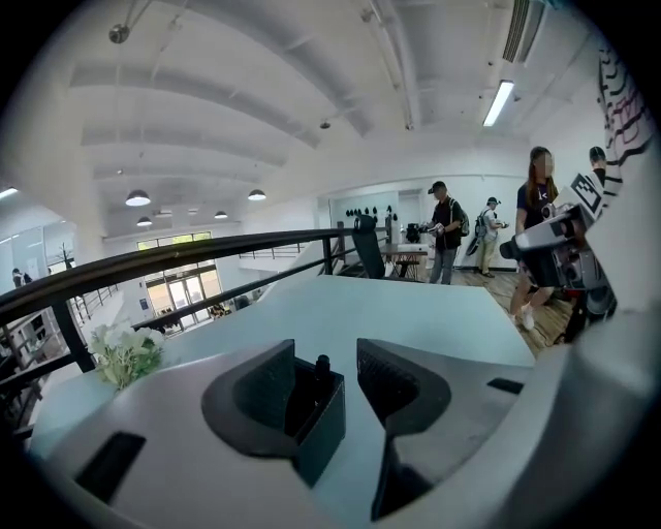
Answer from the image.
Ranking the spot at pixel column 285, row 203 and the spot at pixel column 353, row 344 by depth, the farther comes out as the spot at pixel column 285, row 203.
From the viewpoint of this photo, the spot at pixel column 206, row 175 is 3.86 metres away.
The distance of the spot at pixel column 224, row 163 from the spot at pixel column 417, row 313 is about 6.07 metres.
